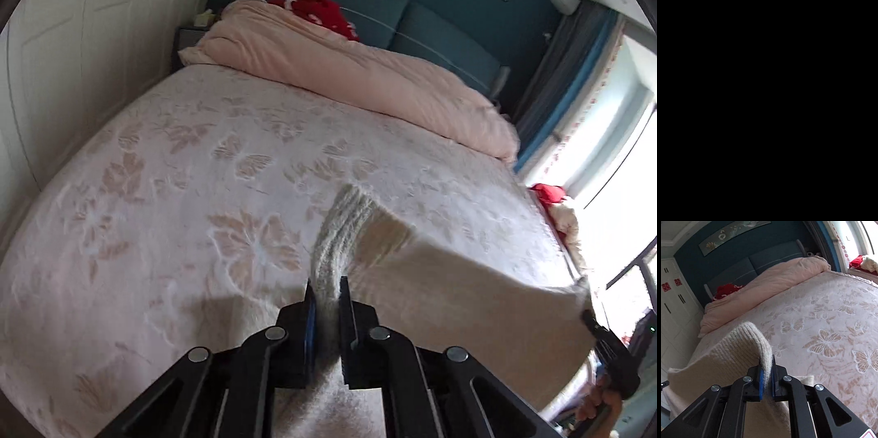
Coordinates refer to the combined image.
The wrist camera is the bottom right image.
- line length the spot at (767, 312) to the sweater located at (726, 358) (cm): 63.1
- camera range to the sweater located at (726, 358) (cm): 13.3
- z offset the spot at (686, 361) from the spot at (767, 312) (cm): 37.5
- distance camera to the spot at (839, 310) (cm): 42.5
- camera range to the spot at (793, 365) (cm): 32.1
